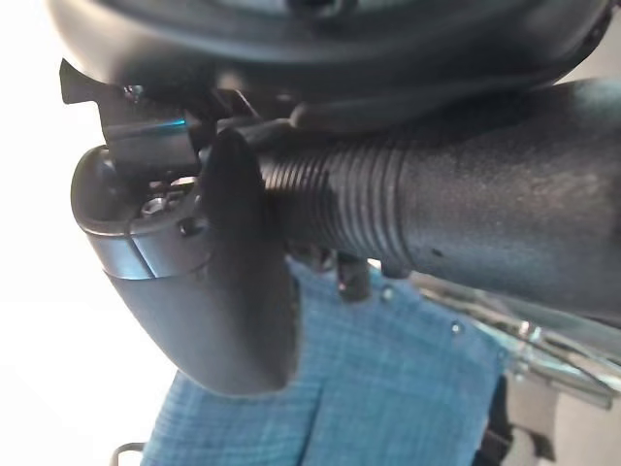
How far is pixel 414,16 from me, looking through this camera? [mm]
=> 39 millimeters
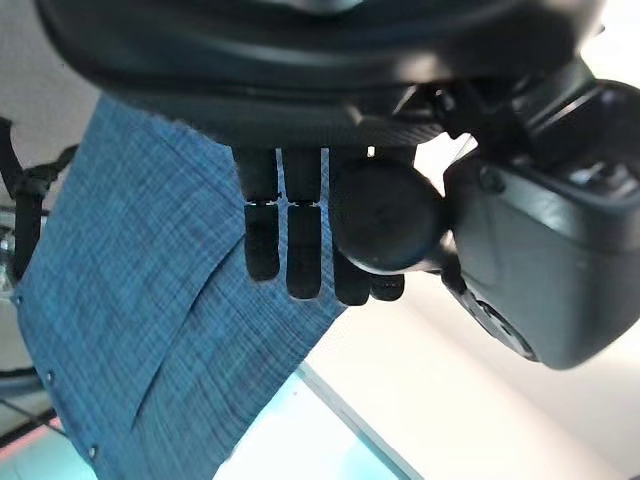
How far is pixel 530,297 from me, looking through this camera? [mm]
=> 70 millimeters
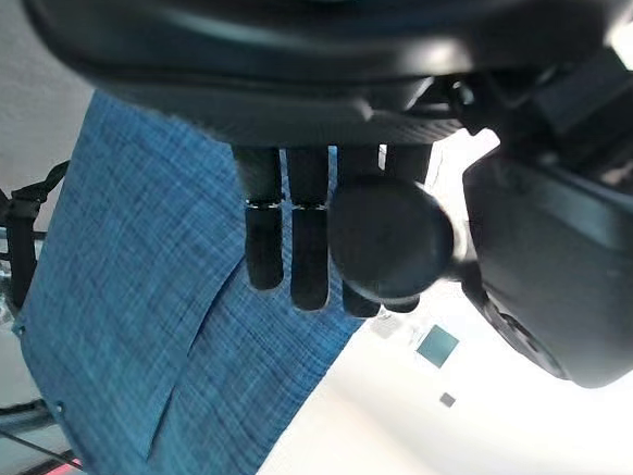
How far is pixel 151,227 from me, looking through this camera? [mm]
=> 332 millimeters
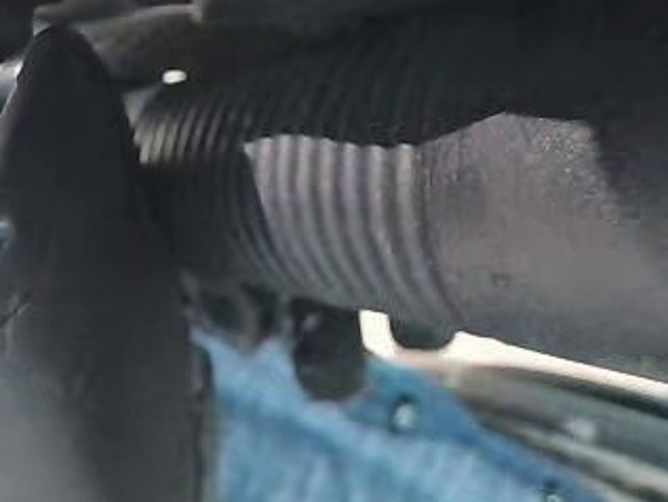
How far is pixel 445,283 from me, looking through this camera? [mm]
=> 69 millimeters
